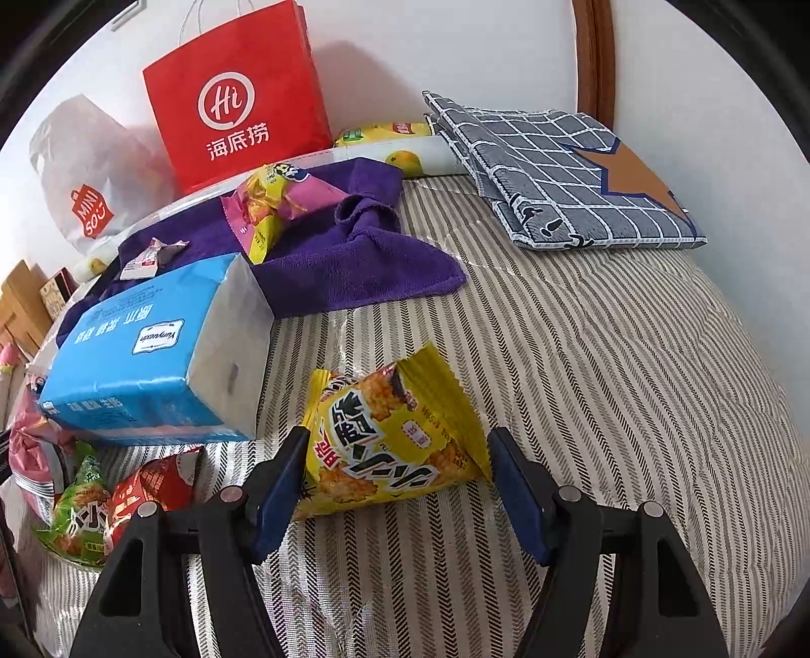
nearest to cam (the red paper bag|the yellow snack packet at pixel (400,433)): The yellow snack packet.
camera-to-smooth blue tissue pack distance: 9 cm.
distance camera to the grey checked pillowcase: 23 cm.
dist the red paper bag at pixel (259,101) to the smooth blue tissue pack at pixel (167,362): 36 cm.
